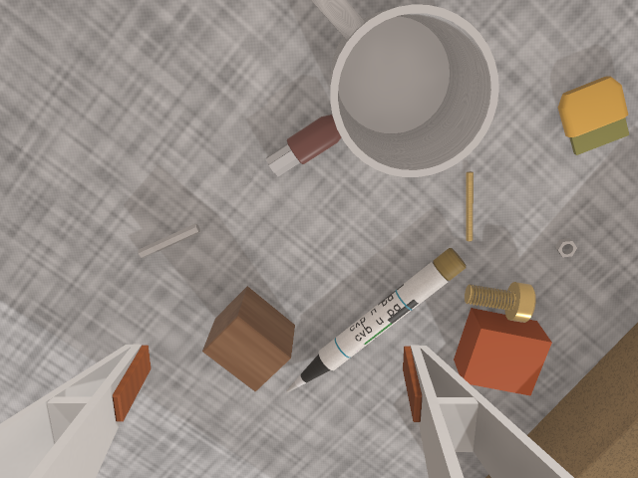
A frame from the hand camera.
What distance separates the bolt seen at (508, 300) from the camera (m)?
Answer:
The camera is 0.333 m from the bolt seen at (508, 300).
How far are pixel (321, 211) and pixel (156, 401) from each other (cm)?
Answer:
About 16.8 cm apart.
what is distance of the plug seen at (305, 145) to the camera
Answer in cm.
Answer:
30.8 cm.
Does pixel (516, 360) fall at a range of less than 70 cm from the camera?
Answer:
Yes.
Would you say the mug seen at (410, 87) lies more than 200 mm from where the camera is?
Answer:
Yes.
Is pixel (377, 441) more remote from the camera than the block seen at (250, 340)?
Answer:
Yes.
